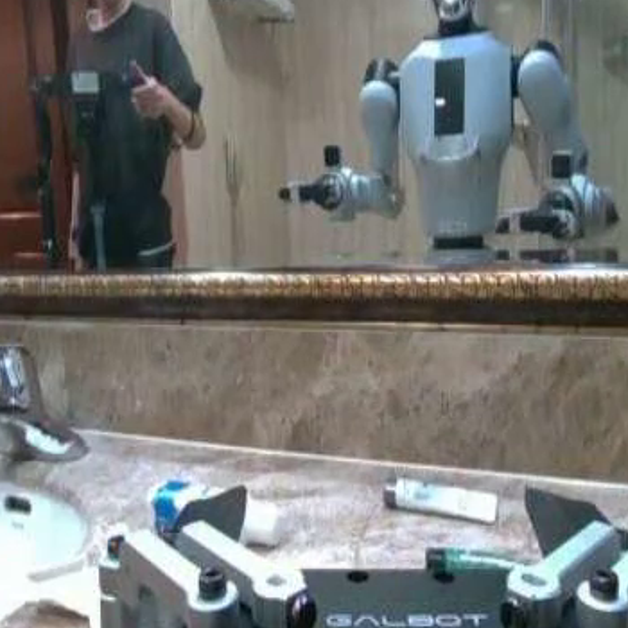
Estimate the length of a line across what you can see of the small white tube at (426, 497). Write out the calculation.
True span ≈ 11.5 cm
Edges: (384, 490), (497, 509)
Apparent span = √((497 − 384)² + (509 − 490)²) = 115 px
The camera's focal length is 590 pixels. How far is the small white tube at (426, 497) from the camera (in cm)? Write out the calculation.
Distance from the camera = focal length × true span / apparent span = 590 × 11.5 / 115 = 59.0 cm
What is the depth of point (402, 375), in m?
0.68
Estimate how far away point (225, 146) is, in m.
2.42
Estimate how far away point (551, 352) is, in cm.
62.0
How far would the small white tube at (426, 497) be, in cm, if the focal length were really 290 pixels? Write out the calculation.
Distance from the camera = focal length × true span / apparent span = 290 × 11.5 / 115 = 29.0 cm
